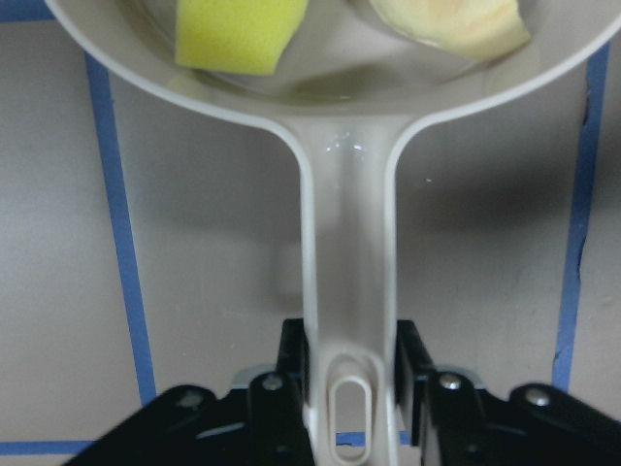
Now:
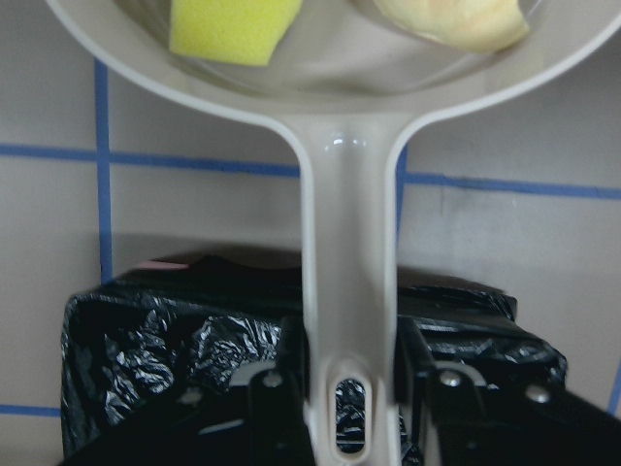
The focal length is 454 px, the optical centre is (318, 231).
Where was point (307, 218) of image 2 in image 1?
moved
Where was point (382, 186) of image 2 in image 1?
moved
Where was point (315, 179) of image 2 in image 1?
moved
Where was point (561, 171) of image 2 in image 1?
out of view
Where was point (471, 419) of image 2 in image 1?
on the gripper
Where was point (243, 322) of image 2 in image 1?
out of view
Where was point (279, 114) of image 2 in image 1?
moved
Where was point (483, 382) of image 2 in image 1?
on the gripper
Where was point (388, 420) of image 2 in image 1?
moved
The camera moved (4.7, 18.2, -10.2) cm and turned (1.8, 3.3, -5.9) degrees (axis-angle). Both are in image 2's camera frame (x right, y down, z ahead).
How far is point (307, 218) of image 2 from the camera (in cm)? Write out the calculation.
Same point in image 1: it moved, so can't triangulate
Depth ≈ 15.3 cm
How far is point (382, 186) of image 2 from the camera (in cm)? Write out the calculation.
Same point in image 1: it moved, so can't triangulate
Depth ≈ 15.2 cm
